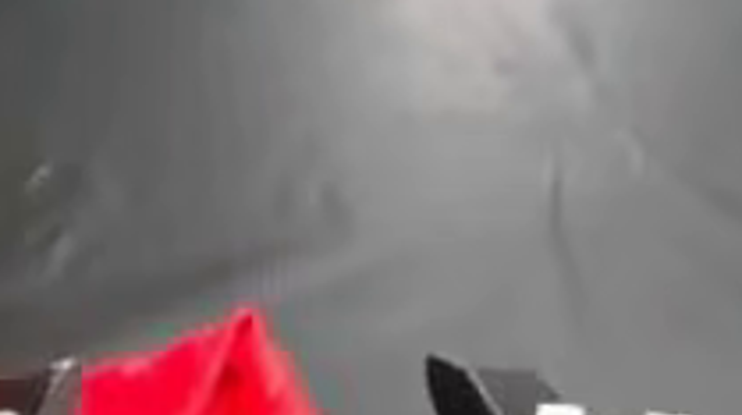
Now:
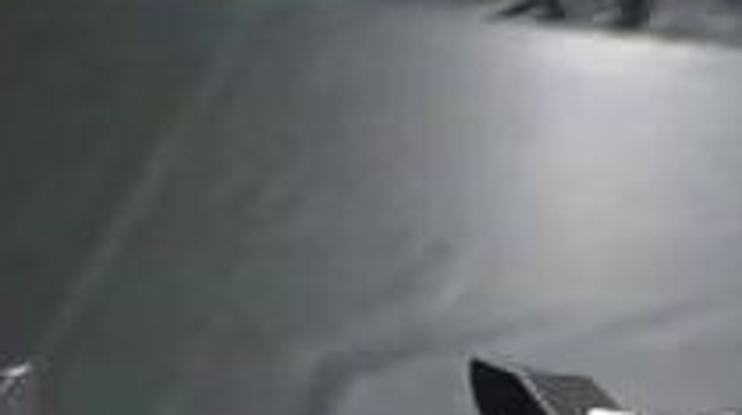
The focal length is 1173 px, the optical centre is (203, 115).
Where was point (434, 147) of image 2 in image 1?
[94, 22]
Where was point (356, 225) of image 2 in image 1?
out of view
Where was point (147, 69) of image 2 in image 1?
out of view
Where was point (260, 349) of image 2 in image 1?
out of view
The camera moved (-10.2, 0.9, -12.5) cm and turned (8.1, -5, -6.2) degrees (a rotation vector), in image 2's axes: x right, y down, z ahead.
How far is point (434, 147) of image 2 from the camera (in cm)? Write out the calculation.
Same point in image 1: (94, 22)
Lens distortion: small
Corrected for the turn = (94, 22) rotated by (-8.1, 5, 6.2) degrees = (198, 182)
Parallax in x = 198 - 434 = -236 px
Pixels from centre = 198 - 203 = -5 px
Depth = (focal length * move right - pixels from centre * move ahead) / parallax = (1173 * (-10.2) - (-5) * (-12.5)) / (-236) = (-11964.6 - 62.5) / (-236) = -12027.1 / (-236) = 51.0 cm
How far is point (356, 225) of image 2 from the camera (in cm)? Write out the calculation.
Same point in image 1: out of view, so can't triangulate
Depth by eye ≈ 44.6 cm
